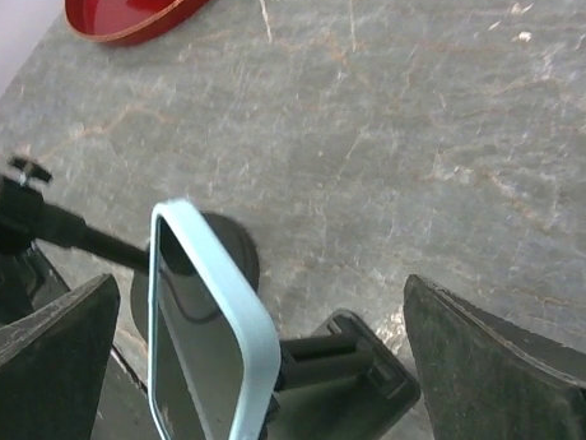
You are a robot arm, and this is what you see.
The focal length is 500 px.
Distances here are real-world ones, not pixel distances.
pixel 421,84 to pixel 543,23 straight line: 84 millimeters
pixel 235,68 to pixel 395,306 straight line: 270 millimeters
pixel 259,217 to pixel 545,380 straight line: 310 millimeters
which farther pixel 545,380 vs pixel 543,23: Pixel 543,23
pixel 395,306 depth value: 306 millimeters
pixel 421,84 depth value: 356 millimeters
